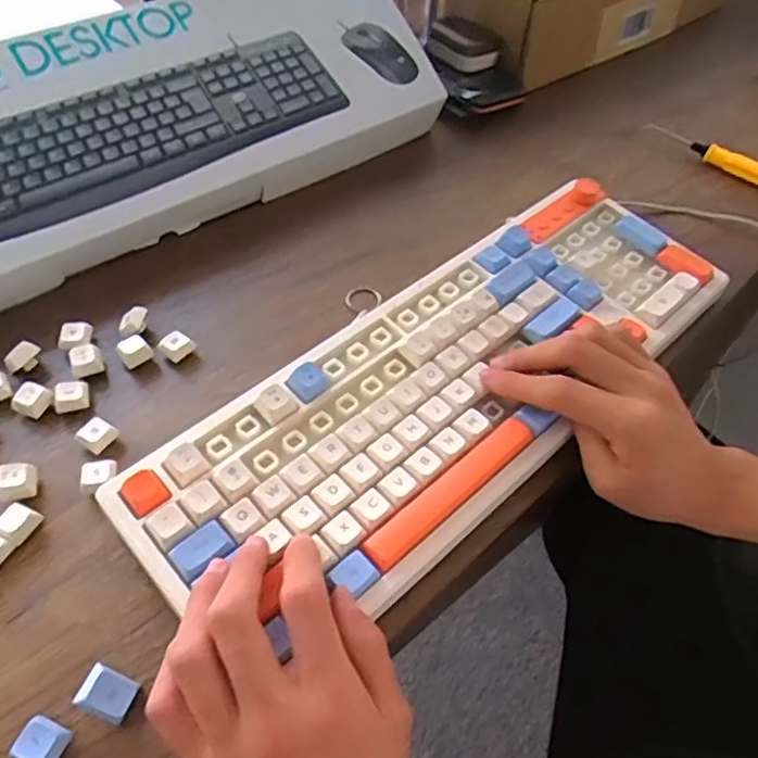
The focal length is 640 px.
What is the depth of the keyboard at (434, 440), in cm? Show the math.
Opposite edges: (164, 599), (693, 253)
Actual size ≈ 38.5 cm
Apparent size = √((693 − 164)² + (599 − 253)²) = 632 px
Depth = focal length × actual size ÷ apparent size = 640 × 38.5 ÷ 632 = 39.0 cm
